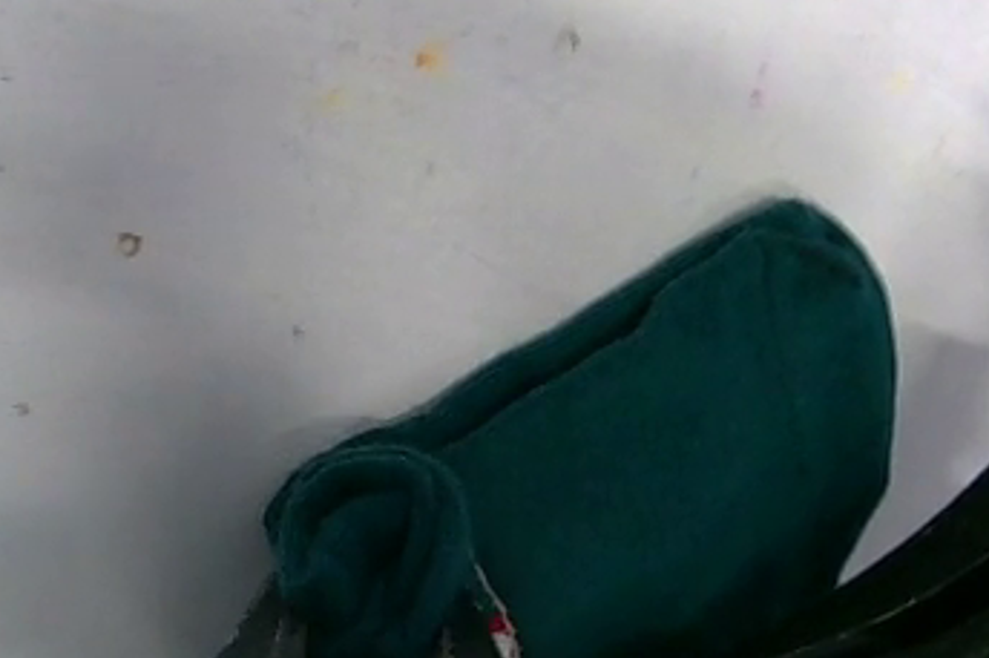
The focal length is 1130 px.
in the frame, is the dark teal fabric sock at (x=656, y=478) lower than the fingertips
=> no
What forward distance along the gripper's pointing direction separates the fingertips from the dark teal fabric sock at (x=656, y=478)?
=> about 3.3 cm
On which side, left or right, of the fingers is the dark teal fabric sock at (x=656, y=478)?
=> right
